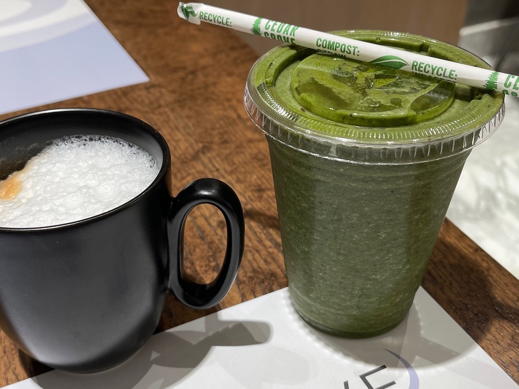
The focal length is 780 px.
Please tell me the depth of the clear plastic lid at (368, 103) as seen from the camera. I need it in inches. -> 11.9 inches.
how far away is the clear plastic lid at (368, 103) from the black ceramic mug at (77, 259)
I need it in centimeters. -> 12.4 centimeters.
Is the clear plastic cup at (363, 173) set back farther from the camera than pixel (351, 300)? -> No.
